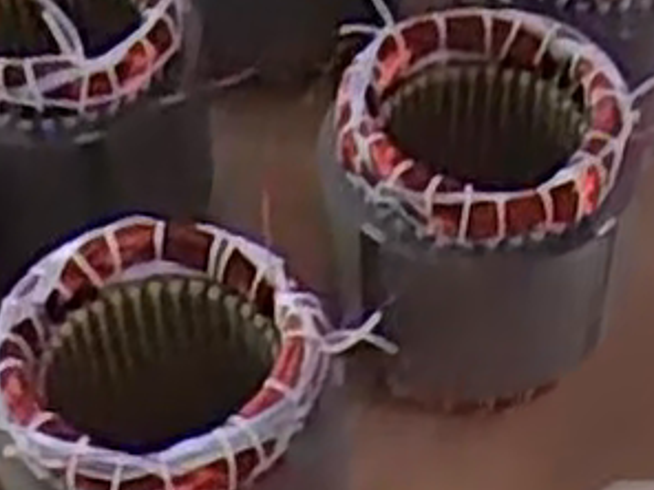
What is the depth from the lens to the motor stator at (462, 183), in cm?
81.7
